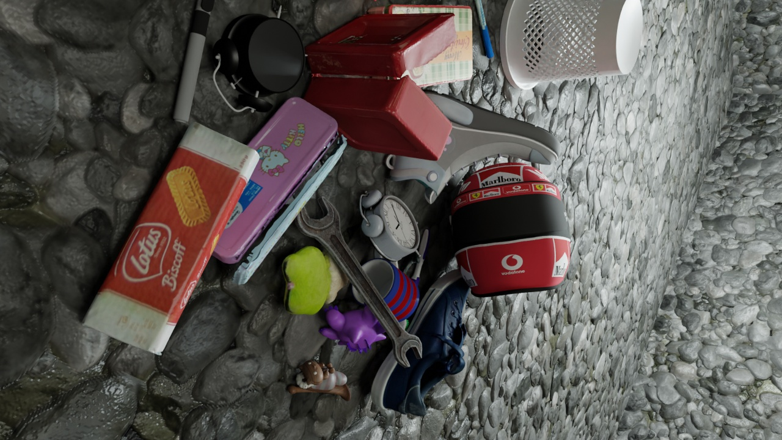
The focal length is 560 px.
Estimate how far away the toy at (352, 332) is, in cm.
79.2
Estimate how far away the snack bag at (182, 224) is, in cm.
55.2
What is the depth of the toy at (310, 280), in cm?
74.1
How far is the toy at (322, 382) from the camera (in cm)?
78.8
